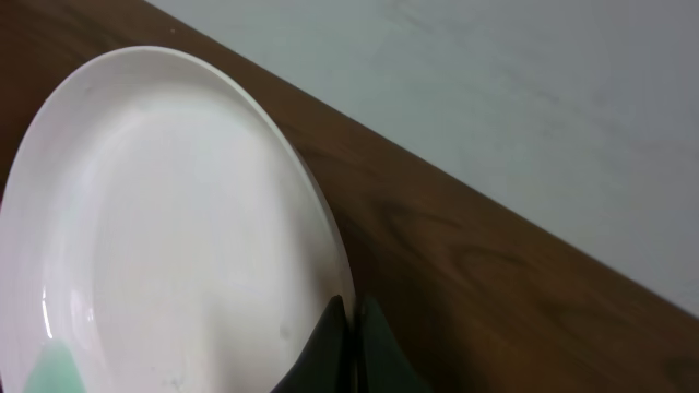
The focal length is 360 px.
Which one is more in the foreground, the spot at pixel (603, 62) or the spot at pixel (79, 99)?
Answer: the spot at pixel (79, 99)
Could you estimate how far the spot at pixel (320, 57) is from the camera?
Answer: 41 cm
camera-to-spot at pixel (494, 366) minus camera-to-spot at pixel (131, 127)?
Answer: 16 cm
